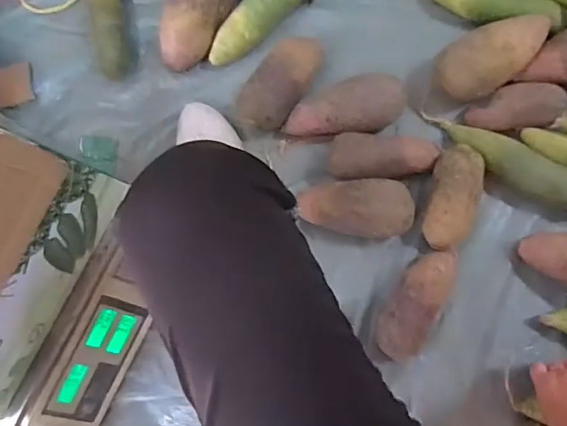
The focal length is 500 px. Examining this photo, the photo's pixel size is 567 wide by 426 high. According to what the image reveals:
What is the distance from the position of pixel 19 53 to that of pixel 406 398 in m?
0.82

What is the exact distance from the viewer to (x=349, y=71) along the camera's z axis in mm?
789

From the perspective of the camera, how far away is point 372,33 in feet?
2.56

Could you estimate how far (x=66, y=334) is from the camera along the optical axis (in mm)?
658

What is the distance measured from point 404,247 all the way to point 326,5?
0.39 metres

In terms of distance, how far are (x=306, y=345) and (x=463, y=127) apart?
1.574 feet

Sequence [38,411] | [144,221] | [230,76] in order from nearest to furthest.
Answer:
[144,221] < [38,411] < [230,76]

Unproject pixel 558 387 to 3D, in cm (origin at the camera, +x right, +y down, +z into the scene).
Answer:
(30.7, 19.5, 56.0)

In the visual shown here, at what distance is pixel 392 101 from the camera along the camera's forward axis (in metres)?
0.69

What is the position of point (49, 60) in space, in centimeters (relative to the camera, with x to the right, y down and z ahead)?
(-38.5, -25.0, 81.9)

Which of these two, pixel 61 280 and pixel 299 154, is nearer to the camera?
pixel 61 280

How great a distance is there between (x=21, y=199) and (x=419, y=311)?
476 mm

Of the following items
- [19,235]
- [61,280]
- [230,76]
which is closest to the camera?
[19,235]

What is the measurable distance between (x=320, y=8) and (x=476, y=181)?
35.4cm

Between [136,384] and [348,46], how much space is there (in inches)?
24.05

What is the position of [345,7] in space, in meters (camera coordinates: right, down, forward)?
(0.095, -0.316, 0.776)

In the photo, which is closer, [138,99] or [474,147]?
[474,147]

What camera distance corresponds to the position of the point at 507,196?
0.71 meters

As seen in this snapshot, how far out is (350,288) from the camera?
0.71 meters

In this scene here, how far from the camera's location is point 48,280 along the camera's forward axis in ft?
1.86

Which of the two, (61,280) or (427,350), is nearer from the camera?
(61,280)

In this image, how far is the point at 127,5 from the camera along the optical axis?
0.80m

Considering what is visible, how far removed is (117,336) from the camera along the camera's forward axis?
71.5cm
